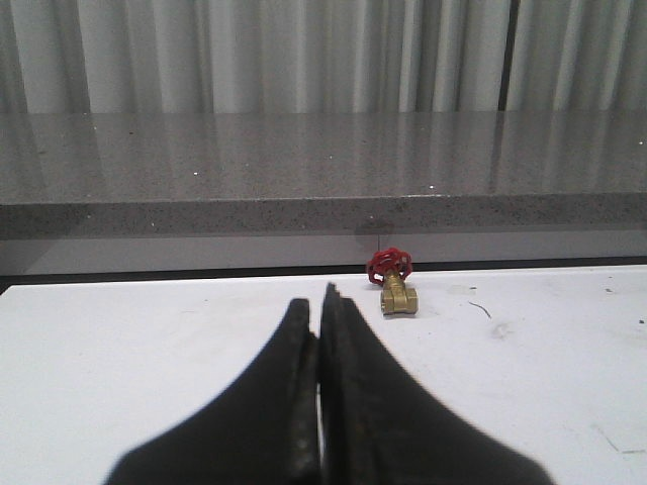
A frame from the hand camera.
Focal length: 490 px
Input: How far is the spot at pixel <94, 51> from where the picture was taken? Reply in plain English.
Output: In this image, the depth of the spot at pixel <94, 51> is roughly 1.063m.
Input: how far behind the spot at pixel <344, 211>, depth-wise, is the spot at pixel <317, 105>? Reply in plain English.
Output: Relative to the spot at pixel <344, 211>, the spot at pixel <317, 105> is further back by 0.601m.
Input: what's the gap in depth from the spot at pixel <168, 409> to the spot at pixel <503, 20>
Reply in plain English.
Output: Along the optical axis, the spot at pixel <503, 20> lies beyond the spot at pixel <168, 409> by 0.727m.
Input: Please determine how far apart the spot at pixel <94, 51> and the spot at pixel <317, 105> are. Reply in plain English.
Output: Going straight from the spot at pixel <94, 51> to the spot at pixel <317, 105> covers 0.492m.
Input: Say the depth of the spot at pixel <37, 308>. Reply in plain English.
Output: The z-distance from the camera to the spot at pixel <37, 308> is 0.513m.
